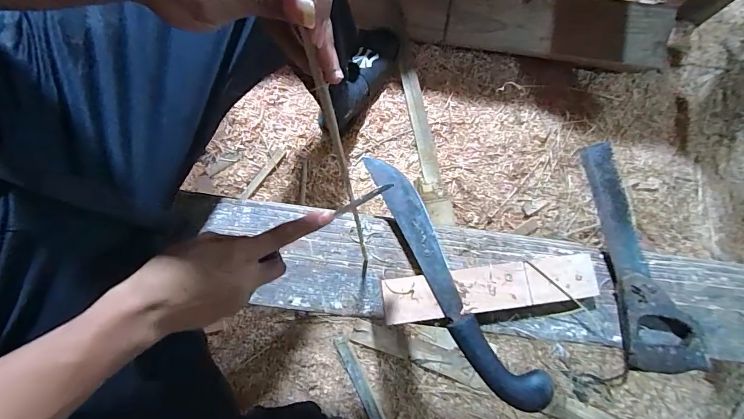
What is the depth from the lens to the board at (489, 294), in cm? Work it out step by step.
Edges: (382, 305), (595, 274)
True size across the line of sight ≈ 27.2 cm
Size in the image = sqrt((595 - 382)^2 + (305 - 274)^2) = 215 px
Focal length ≈ 380 px
Distance from the camera = focal length * true size / size in the image = 380 * 27.2 / 215 = 48.1 cm
